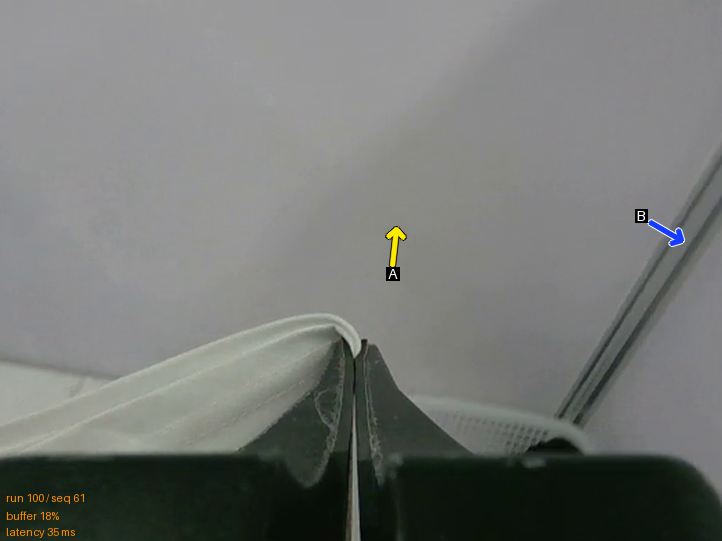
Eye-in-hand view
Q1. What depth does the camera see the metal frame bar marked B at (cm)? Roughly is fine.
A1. 54

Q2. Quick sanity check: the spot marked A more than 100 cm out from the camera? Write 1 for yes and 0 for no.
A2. 0

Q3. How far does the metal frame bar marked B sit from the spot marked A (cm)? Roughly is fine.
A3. 29

